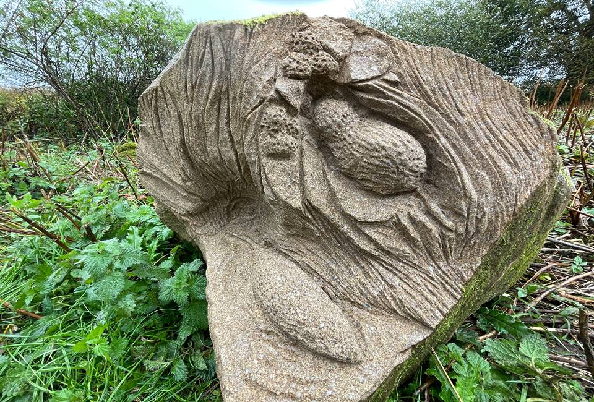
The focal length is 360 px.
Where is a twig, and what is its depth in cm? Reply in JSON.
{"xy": [42, 230], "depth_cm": 91.4}
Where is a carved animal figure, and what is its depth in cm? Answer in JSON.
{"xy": [370, 149], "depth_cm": 64.2}
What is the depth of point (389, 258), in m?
0.659
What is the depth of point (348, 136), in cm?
65.6
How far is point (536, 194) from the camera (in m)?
0.652
